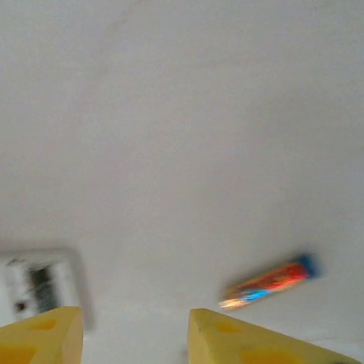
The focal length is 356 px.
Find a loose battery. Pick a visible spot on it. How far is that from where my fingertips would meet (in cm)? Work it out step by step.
Where the fingertips would meet: at (136, 324), depth ~ 9.4 cm
Loose battery: at (268, 284), depth ~ 15.3 cm
Forward = object depth - fingertip depth = 15.3 - 9.4 = 5.9 cm
Right of the fingertips ~ 5.8 cm
Down from the fingertips ~ 0.4 cm
Distance = sqrt(forward**2 + right**2 + down**2) = sqrt(5.9**2 + 5.8**2 + 0.4**2) = 8.3 cm
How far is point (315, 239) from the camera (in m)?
0.147
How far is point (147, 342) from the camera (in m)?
0.189
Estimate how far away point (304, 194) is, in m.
0.145
